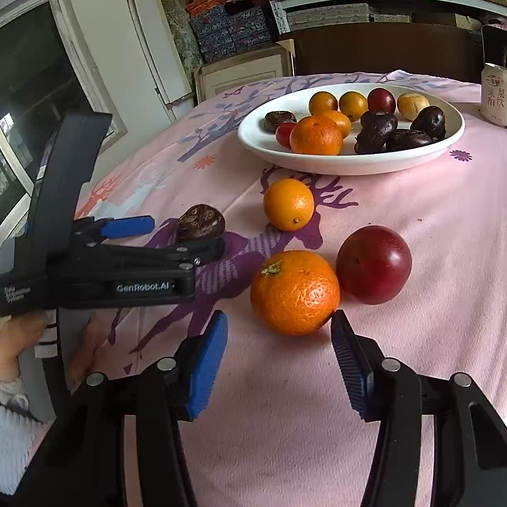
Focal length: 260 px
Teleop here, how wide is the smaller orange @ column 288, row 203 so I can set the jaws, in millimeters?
36 mm

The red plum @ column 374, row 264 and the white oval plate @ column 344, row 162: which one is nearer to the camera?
the red plum

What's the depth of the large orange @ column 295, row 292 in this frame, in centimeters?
11.0 cm

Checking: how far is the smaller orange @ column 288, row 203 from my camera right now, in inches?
6.5 in

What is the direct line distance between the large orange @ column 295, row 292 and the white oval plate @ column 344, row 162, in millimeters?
109 mm

